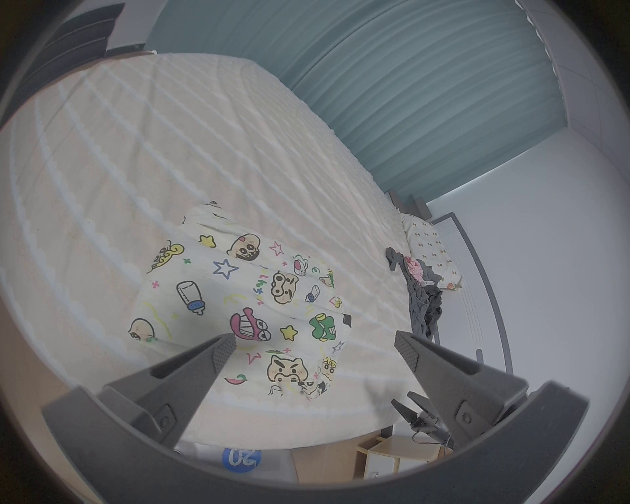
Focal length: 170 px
I'd like to know the distance between point <426, 216> and point <175, 256>. In cm, please. Tell me briefly. Answer: The vector from point <426, 216> to point <175, 256> has a length of 188.3 centimetres.
Going by depth from the camera, is point <288, 389> the nearer one relative to point <229, 367>? Reply YES or NO. Answer: NO.
what depth is point <426, 216> at
In cm, please. Tell me briefly. Answer: Along the camera's viewing axis, point <426, 216> is 149.3 centimetres out.
